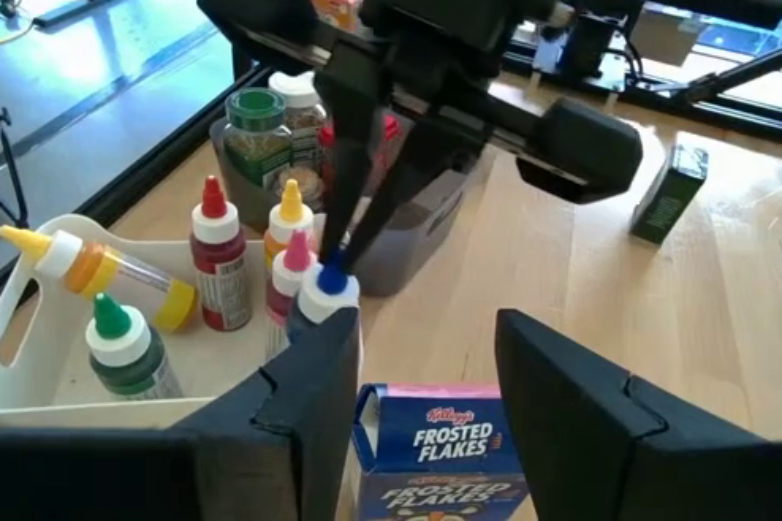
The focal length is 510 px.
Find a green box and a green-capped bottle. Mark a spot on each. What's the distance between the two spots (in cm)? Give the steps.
Green box: at (681, 178), depth ~ 44.8 cm
Green-capped bottle: at (129, 361), depth ~ 25.3 cm
Offset across the image ~ 40.7 cm
Depth offset = 44.8 - 25.3 = 19.5 cm
Straight-line distance = sqrt(offset across the image**2 + depth offset**2) = sqrt(40.7**2 + 19.5**2) = 45.1 cm
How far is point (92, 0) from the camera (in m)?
2.632
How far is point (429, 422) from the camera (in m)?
0.205
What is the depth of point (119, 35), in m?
2.453
